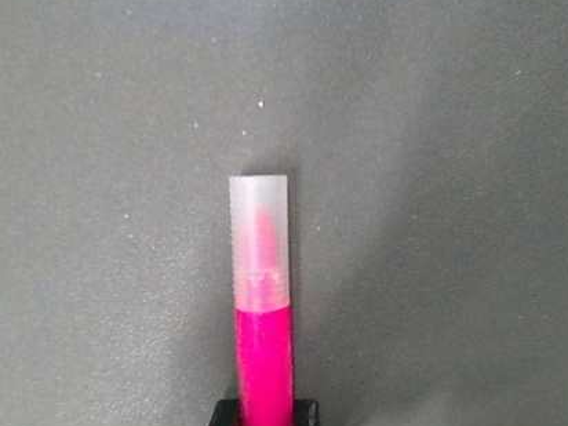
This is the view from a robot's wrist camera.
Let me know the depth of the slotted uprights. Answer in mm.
This photo doesn't show any slotted uprights.
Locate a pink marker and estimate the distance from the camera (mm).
(262, 343), 140 millimeters
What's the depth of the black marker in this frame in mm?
I can't find the black marker in this picture.
